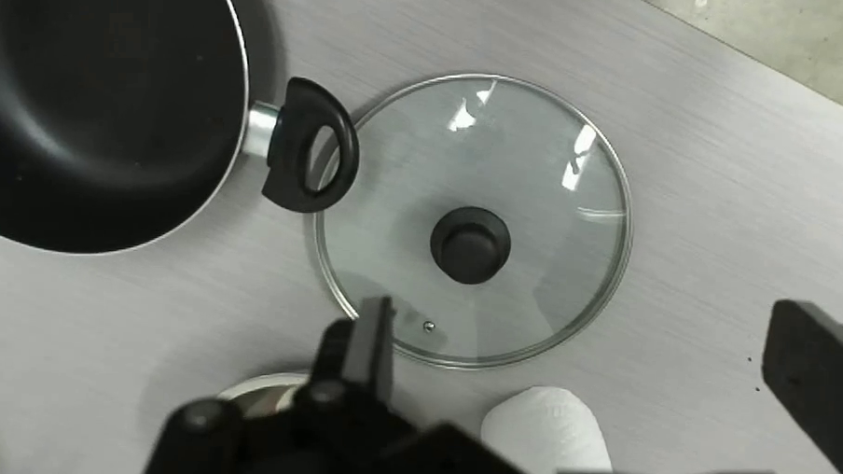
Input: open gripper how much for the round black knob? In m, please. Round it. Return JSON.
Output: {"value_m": 0.06}
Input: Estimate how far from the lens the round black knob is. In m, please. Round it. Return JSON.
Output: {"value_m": 0.49}
